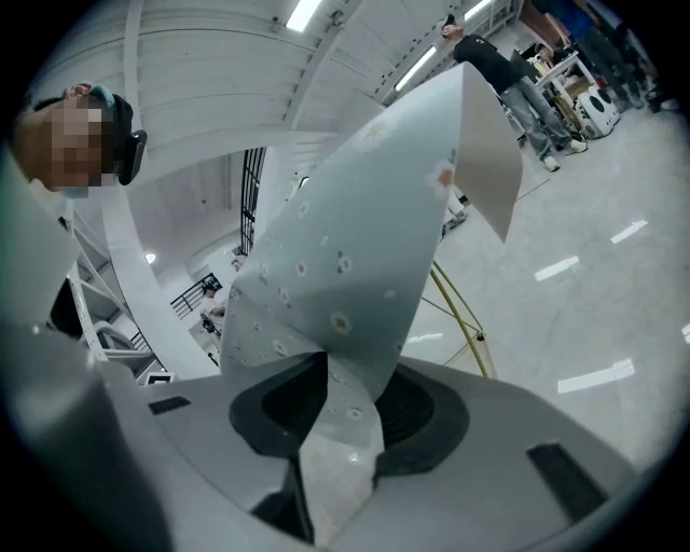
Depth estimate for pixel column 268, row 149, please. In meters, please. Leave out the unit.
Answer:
2.41
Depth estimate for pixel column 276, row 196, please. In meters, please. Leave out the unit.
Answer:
3.47
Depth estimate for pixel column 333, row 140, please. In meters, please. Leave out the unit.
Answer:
2.94
